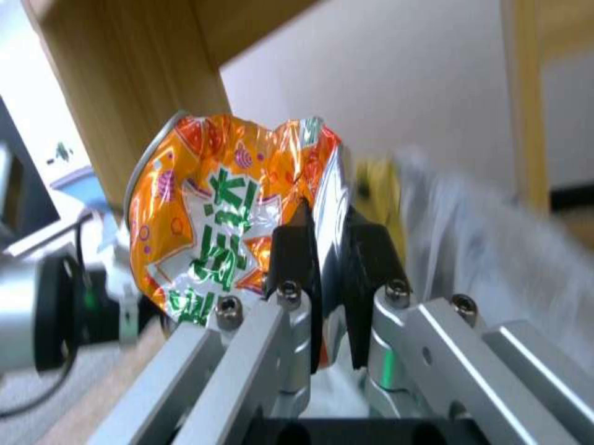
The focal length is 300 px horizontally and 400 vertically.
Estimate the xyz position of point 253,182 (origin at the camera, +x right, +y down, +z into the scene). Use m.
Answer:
(-0.024, -0.016, 0.163)

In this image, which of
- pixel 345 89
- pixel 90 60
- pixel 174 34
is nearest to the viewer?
pixel 90 60

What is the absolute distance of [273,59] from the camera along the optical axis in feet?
3.323

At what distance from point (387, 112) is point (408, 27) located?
178mm

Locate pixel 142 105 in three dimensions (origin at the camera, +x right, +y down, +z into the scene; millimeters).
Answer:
(-317, -179, 609)

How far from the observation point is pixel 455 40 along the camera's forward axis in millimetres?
759

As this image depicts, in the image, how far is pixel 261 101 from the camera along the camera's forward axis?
1099 mm

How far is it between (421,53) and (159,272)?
850mm

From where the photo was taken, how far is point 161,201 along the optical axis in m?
0.150

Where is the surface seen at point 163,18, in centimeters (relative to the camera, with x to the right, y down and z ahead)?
(-30.2, -34.2, 66.8)

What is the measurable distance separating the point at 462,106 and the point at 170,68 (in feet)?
2.432

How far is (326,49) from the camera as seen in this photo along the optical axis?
0.919 metres

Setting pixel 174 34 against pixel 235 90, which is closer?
pixel 174 34

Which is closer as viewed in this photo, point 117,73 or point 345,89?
point 117,73

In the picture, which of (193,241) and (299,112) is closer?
(193,241)

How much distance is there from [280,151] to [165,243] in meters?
0.069

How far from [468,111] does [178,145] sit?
0.850 metres

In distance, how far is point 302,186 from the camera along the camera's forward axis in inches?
5.82

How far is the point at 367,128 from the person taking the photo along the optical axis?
3.108ft

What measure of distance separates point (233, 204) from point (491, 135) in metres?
0.856

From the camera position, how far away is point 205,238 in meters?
0.156

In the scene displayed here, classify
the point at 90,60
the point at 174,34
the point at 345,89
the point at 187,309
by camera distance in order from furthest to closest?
1. the point at 345,89
2. the point at 174,34
3. the point at 90,60
4. the point at 187,309

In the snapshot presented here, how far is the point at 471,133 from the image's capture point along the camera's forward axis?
0.815 meters
